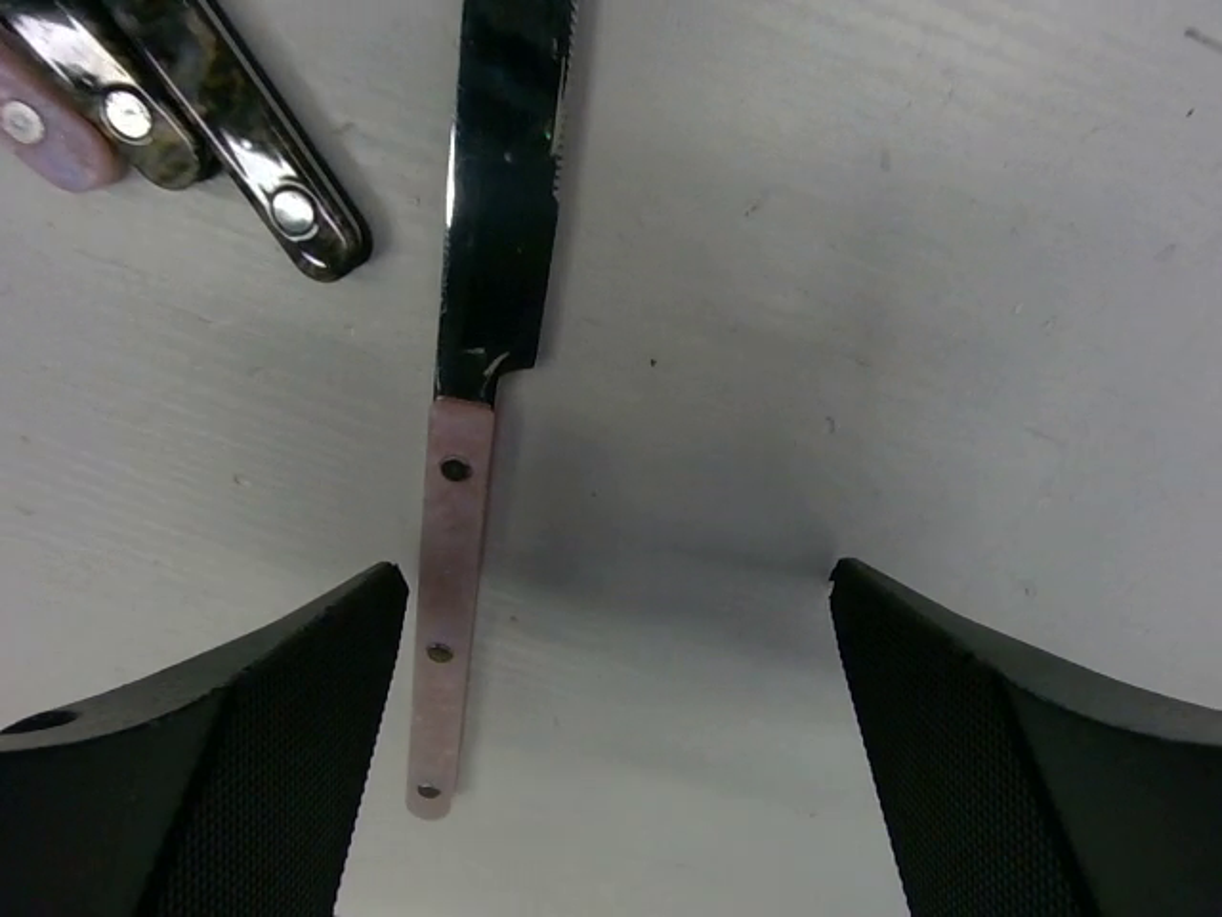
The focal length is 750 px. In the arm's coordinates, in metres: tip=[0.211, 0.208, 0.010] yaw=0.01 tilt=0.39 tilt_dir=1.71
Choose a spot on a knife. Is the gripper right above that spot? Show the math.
Knife: at (506, 134)
Where the gripper would land: (620, 549)
Offset right in the image ≈ -0.015 m
Offset up in the image ≈ 0.078 m
Image right, in the arm's axes = (cos(yaw), sin(yaw)) = (cos(0.01), sin(0.01)) = (1.000, 0.010)
Image up, in the arm's axes = (-sin(yaw), cos(yaw)) = (-0.010, 1.000)
Move = offset right × image right + offset up × image up = -0.015 × (1.000, 0.010) + 0.078 × (-0.010, 1.000) = (-0.016, 0.078) m
Goal = tip + move = (0.211, 0.208) + (-0.016, 0.078) = (0.195, 0.286) m
Distance to move = √((-0.016)² + 0.078²) = 0.080 m
Lined up (within 0.02 m)? 0.080 ≥ 0.02, so no
